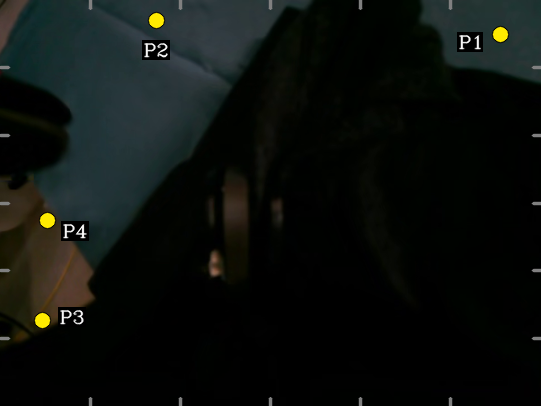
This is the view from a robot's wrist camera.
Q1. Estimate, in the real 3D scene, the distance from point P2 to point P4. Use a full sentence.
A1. Point P2 and point P4 sit about 1642 mm from each other.

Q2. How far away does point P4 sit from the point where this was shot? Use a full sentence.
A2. Point P4 lies at roughly 1512 mm from the camera.

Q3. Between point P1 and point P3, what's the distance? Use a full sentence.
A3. The straight-line distance between point P1 and point P3 is 1843 mm.

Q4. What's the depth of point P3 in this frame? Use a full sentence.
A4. Relative to the camera, point P3 sits at a depth of 1398 mm.

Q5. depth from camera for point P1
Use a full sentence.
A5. The camera depth at point P1 is 155 mm.

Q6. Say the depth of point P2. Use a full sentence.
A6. The image puts point P2 at a depth of 272 mm.

